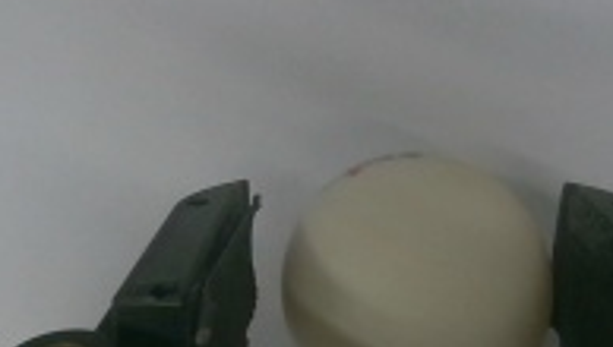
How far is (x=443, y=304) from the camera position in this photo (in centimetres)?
8.4

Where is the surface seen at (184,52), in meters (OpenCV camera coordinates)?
(-0.025, -0.025, 0.142)

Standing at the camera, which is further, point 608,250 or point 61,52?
point 61,52

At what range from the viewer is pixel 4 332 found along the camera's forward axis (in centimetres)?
12.7

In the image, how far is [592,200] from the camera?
90 millimetres

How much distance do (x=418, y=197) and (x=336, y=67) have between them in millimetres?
54

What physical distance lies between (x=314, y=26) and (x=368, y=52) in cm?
1.2

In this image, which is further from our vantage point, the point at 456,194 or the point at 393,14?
the point at 393,14

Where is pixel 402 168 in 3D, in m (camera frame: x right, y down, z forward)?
(0.013, -0.001, 0.093)

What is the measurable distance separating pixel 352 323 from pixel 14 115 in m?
0.09

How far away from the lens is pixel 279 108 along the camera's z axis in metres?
0.14

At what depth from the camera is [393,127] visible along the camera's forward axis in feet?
0.44

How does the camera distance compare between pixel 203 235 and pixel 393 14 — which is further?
pixel 393 14

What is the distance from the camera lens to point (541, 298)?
0.09 meters

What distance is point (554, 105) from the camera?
0.432 ft

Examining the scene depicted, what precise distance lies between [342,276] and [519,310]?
0.02m

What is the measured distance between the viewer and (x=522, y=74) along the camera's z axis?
13.4 centimetres

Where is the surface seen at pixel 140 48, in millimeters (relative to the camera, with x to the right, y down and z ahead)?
(-34, -25, 143)

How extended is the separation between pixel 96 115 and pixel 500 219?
8.6cm

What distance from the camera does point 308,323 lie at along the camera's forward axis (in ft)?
0.29
